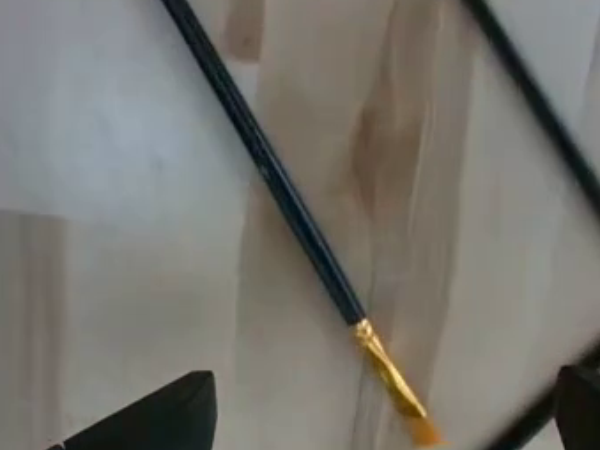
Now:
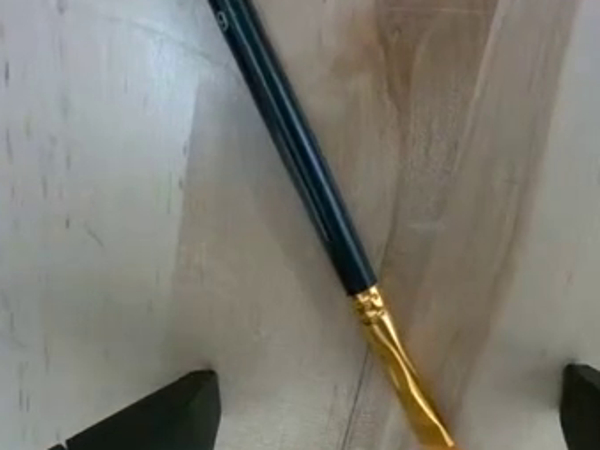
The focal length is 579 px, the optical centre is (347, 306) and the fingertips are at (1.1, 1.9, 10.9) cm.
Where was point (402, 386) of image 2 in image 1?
[390, 382]
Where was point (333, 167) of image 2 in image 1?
[333, 247]
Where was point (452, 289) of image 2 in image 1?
[414, 315]
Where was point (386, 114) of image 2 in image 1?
[362, 214]
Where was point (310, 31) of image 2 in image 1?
[312, 171]
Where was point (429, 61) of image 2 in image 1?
[384, 182]
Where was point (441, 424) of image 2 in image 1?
[419, 403]
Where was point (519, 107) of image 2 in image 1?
[440, 203]
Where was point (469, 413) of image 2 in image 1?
[435, 393]
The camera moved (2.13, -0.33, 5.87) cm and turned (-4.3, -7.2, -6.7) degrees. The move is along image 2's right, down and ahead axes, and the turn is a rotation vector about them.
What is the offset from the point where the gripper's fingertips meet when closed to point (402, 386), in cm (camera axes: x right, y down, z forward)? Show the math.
Match in image 1: (390, 382)
Lens distortion: small
Corrected for the turn = (390, 382) rotated by (4.3, 7.2, 6.7) degrees = (457, 348)
Shift in x = 457 - 402 = 55 px
Pixels from centre = 457 - 347 = 110 px
Depth = (focal length * move right - pixels from centre * move ahead) / shift = (579 * 2.13 - 110 * 5.87) / 55 = (1233.27 - 645.7) / 55 = 587.57 / 55 = 10.7 cm
Right of the camera = (x - centre x) * depth / focal length = (402 - 347) * 10.7 / 579 = 1.0 cm
Down from the camera = (y - centre y) * depth / focal length = (386 - 306) * 10.7 / 579 = 1.5 cm
Offset = (right, down, depth) - fingertips = (1.0, 1.5, 10.7) - (1.1, 1.9, 10.9) = (-0.1, -0.4, -0.2) cm
Would the fingertips close on that exact spot? yes
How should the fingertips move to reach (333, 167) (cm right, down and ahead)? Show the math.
Match in image 1: (333, 247)
Lens distortion: small
Corrected for the turn = (333, 247) rotated by (4.3, 7.2, 6.7) degrees = (416, 205)
Shift in x = 416 - 333 = 83 px
Pixels from centre = 416 - 347 = 69 px
Depth = (focal length * move right - pixels from centre * move ahead) / shift = (579 * 2.13 - 69 * 5.87) / 83 = (1233.27 - 405.03) / 83 = 828.24 / 83 = 10.0 cm
Right of the camera = (x - centre x) * depth / focal length = (333 - 347) * 10.0 / 579 = -0.2 cm
Down from the camera = (y - centre y) * depth / focal length = (167 - 306) * 10.0 / 579 = -2.4 cm
Offset = (right, down, depth) - fingertips = (-0.2, -2.4, 10.0) - (1.1, 1.9, 10.9) = (-1.3, -4.3, -0.9) cm
Would the fingertips close on that exact spot? no
